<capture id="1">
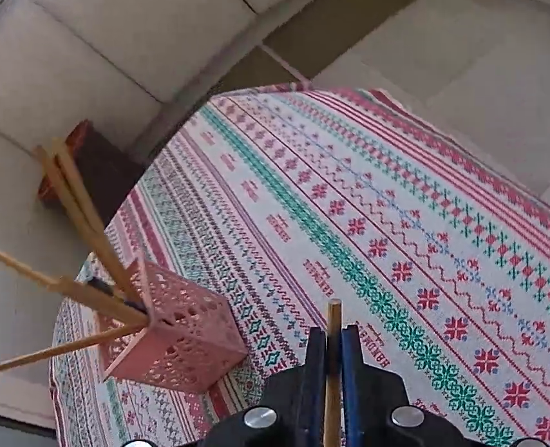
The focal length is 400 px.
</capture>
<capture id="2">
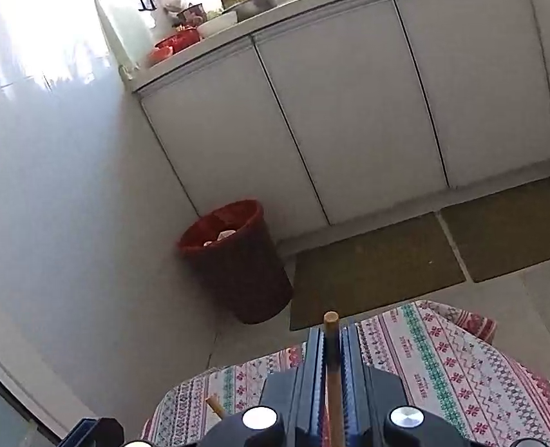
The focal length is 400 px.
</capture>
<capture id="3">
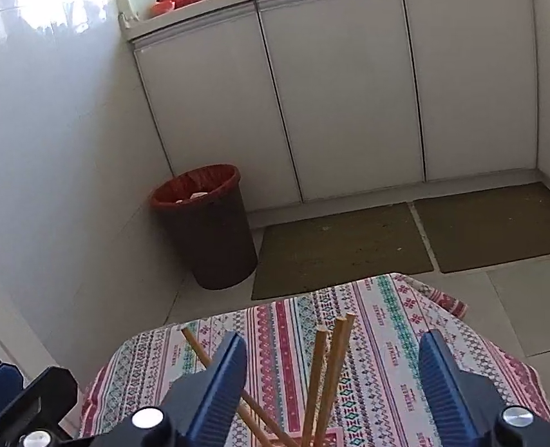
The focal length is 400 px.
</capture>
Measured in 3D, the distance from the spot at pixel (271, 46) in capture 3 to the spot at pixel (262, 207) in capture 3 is 52.6 cm.
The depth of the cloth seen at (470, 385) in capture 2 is 42.4 cm.
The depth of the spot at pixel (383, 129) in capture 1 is 33.3 cm.
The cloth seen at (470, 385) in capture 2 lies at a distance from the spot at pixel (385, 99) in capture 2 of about 84.5 cm.
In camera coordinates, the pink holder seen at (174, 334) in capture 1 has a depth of 26.3 cm.
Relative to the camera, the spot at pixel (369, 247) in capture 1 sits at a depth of 28.7 cm.
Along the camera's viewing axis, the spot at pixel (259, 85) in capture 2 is 108.5 cm out.
